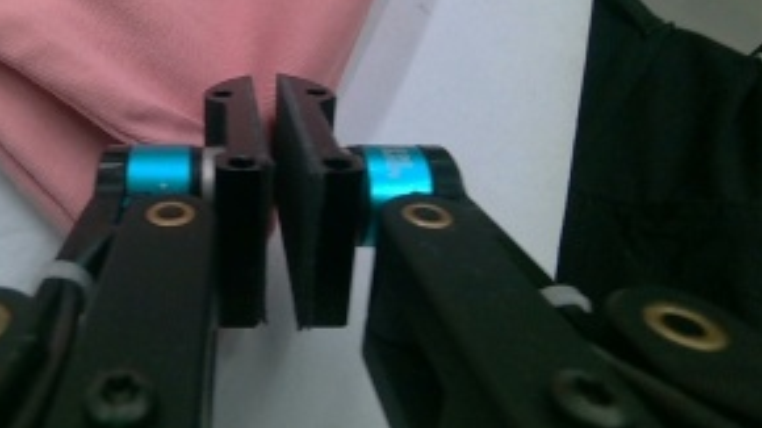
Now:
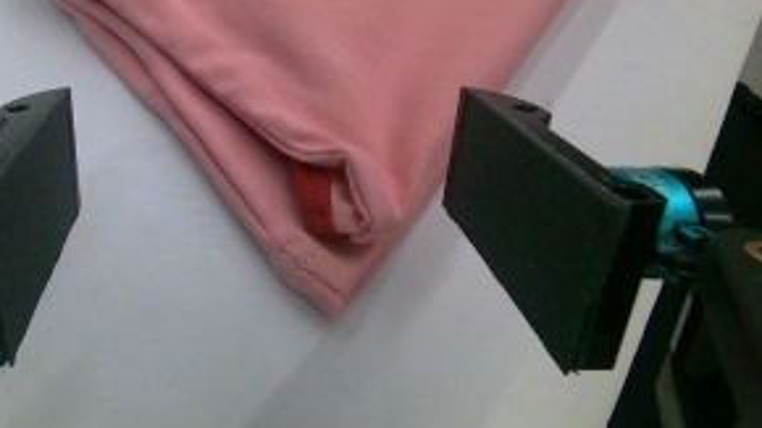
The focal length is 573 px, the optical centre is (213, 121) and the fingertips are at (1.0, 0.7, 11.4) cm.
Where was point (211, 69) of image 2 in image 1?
out of view
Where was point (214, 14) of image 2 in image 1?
out of view
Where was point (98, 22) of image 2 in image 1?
out of view
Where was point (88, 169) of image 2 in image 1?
out of view
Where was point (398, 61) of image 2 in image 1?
out of view
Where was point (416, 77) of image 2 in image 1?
[271, 1]
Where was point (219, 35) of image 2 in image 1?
out of view
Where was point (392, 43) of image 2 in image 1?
out of view
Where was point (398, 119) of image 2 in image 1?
[256, 65]
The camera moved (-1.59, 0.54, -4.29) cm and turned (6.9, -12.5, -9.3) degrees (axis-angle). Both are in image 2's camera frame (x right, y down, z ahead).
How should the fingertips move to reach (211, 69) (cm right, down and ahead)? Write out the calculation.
In image 1: out of view, so can't triangulate
Estimated depth ≈ 16.8 cm
Right of the camera = (x − centre x) × depth ÷ focal length = (211 − 213) × 16.8 ÷ 573 = -0.1 cm
Down from the camera = (y − centre y) × depth ÷ focal length = (69 − 121) × 16.8 ÷ 573 = -1.5 cm
Offset = (right, down, depth) − fingertips = (-0.1, -1.5, 16.8) − (1.0, 0.7, 11.4) = (-1.1, -2.2, 5.4) cm
Between the fingers? no
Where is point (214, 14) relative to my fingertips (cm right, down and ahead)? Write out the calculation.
In image 1: out of view, so can't triangulate
Estimated depth ≈ 17.9 cm
Right of the camera = (x − centre x) × depth ÷ focal length = (214 − 213) × 17.9 ÷ 573 = 0.0 cm
Down from the camera = (y − centre y) × depth ÷ focal length = (14 − 121) × 17.9 ÷ 573 = -3.3 cm
Offset = (right, down, depth) − fingertips = (0.0, -3.3, 17.9) − (1.0, 0.7, 11.4) = (-1.0, -4.0, 6.5) cm
Between the fingers? no
